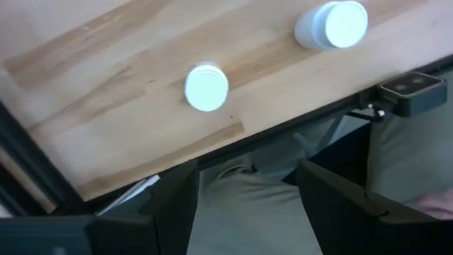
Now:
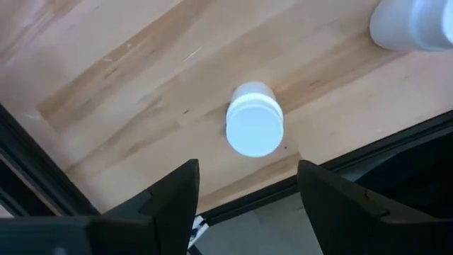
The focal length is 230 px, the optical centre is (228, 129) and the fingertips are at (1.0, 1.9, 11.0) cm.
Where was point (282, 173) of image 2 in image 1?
[228, 139]
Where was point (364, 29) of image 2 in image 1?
[291, 31]
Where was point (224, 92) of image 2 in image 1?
[185, 68]
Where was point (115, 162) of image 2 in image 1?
[81, 122]
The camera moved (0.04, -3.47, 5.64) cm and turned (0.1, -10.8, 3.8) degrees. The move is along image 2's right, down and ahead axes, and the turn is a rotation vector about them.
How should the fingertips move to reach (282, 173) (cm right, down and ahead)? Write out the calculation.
Match in image 1: (228, 139)
Lens distortion: small
Without the rotation = (228, 139) rotated by (-0.1, 10.8, -3.8) degrees = (273, 138)
Disparity in y = 138 - 173 = -35 px
Pixels from centre = 138 - 129 = 9 px
Depth = (focal length * move down - pixels from centre * move ahead) / disparity = (230 * (-3.47) - 9 * 5.64) / (-35) = (-798.1 - 50.76) / (-35) = -848.86 / (-35) = 24.3 cm
Right of the camera = (x - centre x) * depth / focal length = (282 - 228) * 24.3 / 230 = 5.7 cm
Down from the camera = (y - centre y) * depth / focal length = (173 - 129) * 24.3 / 230 = 4.6 cm
From the fingertips = (right, down, depth) - fingertips = (5.7, 4.6, 24.3) - (1.0, 1.9, 11.0) = (4.7, 2.7, 13.3) cm
Would closing now pinch that exact spot? no
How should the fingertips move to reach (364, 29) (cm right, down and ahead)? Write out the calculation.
Match in image 1: (291, 31)
Lens distortion: small
Without the rotation = (291, 31) rotated by (-0.1, 10.8, -3.8) degrees = (333, 19)
Disparity in x = 333 - 364 = -31 px
Pixels from centre = 333 - 228 = 105 px
Depth = (focal length * move right - pixels from centre * move ahead) / disparity = (230 * 0.04 - 105 * 5.64) / (-31) = (9.2 - 592.2) / (-31) = -583 / (-31) = 18.8 cm
Right of the camera: about 11.2 cm
Down from the camera: about -8.3 cm
From the fingertips = (right, down, depth) - fingertips = (11.2, -8.3, 18.8) - (1.0, 1.9, 11.0) = (10.2, -10.2, 7.8) cm
Would closing now pinch that exact spot? no
